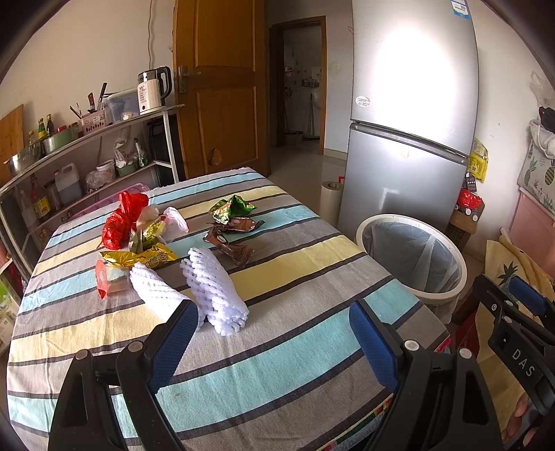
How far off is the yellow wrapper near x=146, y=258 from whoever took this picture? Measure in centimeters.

22.9

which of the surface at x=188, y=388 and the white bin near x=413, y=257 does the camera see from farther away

white bin near x=413, y=257

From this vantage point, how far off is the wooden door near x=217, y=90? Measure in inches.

42.8

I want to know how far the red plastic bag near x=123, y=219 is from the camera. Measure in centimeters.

27.6

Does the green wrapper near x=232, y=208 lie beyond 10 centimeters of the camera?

Yes.

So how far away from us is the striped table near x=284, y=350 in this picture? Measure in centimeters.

16.9

